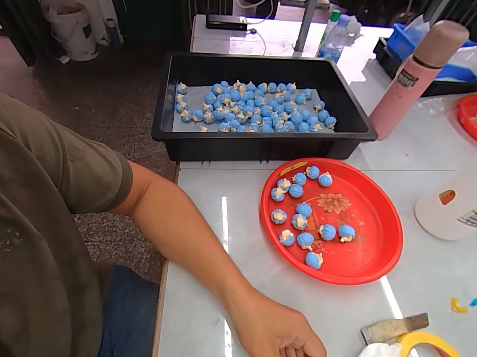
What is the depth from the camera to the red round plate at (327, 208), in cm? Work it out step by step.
Opposite edges: (261, 222), (401, 223)
Physical size across the line of sight ~ 27.0 cm
Apparent size = sqrt((401 - 261)**2 + (223 - 222)**2) = 140 px
Focal length ~ 240 px
Distance from the camera = focal length * physical size / apparent size = 240 * 27.0 / 140 = 46.3 cm
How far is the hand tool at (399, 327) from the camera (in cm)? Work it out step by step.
Opposite edges: (361, 335), (429, 324)
Physical size across the line of sight ~ 10.4 cm
Apparent size = sqrt((429 - 361)**2 + (335 - 324)**2) = 69 px
Distance from the camera = focal length * physical size / apparent size = 240 * 10.4 / 69 = 36.2 cm
